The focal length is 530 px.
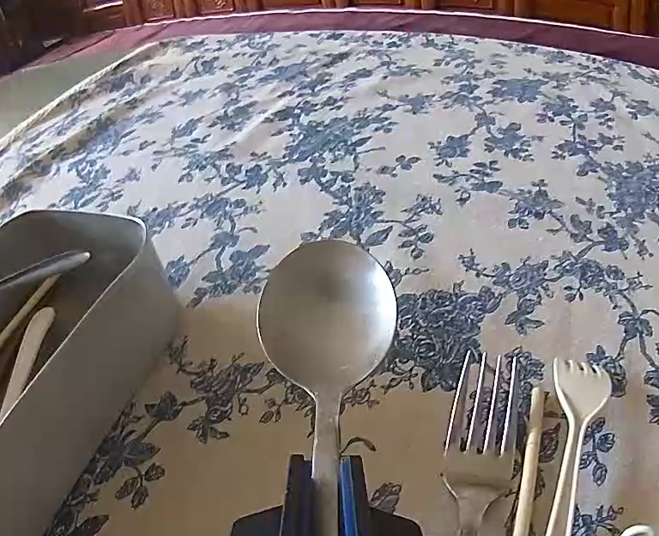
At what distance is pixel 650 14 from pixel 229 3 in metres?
1.06

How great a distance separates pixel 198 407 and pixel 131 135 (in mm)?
330

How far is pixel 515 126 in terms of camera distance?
1.250ft

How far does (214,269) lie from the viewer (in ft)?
0.95

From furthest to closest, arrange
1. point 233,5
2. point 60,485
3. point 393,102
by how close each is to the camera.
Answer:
1. point 233,5
2. point 393,102
3. point 60,485

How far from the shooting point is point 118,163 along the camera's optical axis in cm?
40.9

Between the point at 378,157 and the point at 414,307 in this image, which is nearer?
the point at 414,307

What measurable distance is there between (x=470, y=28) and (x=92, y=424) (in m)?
1.01

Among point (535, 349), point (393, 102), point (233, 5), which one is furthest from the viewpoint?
point (233, 5)

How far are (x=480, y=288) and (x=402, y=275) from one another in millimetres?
40

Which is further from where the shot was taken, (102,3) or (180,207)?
(102,3)

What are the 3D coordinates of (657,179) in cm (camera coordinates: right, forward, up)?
(22.6, 31.5, 6.9)

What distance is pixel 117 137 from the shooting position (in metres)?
0.47

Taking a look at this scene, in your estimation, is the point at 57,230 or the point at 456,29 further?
the point at 456,29

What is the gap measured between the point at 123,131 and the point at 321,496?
17.89 inches

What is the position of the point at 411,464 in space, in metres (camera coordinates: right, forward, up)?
(0.031, 0.187, -0.073)

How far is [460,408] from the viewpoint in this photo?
202mm

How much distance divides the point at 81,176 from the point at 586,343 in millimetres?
398

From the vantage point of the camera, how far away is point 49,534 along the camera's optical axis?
176 millimetres

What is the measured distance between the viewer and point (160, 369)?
0.780 ft

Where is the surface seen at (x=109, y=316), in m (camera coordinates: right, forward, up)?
(-0.090, 0.204, -0.018)

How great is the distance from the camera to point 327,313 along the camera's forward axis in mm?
158

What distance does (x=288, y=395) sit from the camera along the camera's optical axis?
218mm
